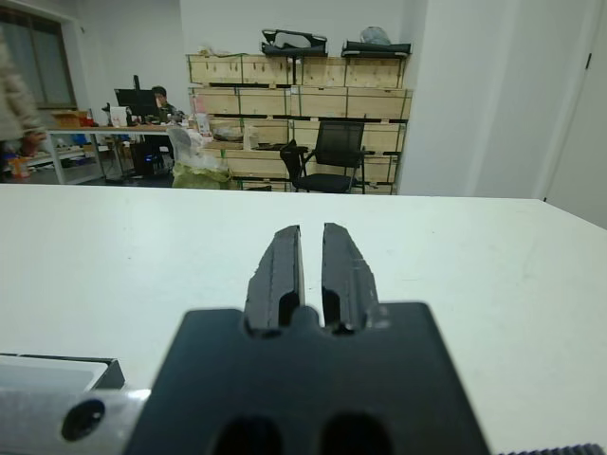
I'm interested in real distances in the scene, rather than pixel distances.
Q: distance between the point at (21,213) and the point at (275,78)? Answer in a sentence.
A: The point at (275,78) lies at a distance from the point at (21,213) of about 8.4 feet.
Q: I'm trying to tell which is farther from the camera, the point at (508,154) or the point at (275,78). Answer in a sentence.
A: Between the point at (508,154) and the point at (275,78), the object deeper in the scene is the point at (275,78).
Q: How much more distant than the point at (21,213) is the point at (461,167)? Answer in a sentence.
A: From the viewpoint, the point at (461,167) is farther than the point at (21,213) by approximately 5.4 feet.
